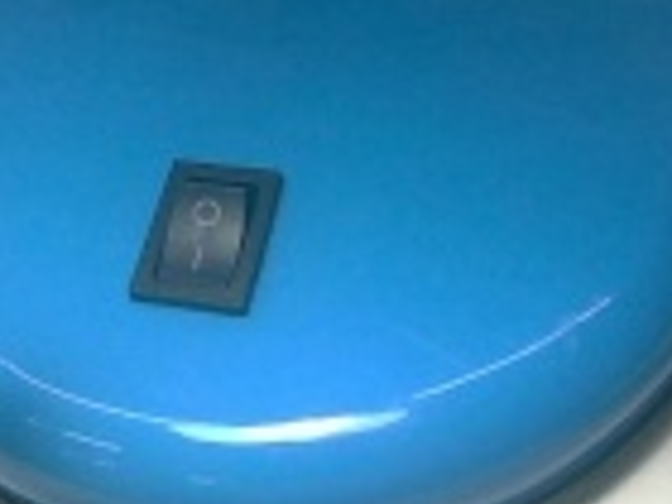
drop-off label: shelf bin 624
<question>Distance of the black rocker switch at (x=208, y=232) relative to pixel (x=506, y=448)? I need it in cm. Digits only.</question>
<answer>4.5</answer>
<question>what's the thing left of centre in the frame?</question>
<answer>a black rocker switch</answer>
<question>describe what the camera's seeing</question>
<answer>A close-up, slightly blurry view of a glossy blue rounded surface with a black rocker switch set into it and bright reflections along its lower edge.</answer>
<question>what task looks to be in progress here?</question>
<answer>possibly operating a power switch</answer>
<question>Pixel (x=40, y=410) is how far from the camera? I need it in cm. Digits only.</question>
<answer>12.7</answer>
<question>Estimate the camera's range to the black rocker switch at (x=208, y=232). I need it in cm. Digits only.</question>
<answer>13.4</answer>
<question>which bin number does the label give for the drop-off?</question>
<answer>bin 624</answer>
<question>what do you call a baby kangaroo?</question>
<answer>A baby kangaroo is called a joey.</answer>
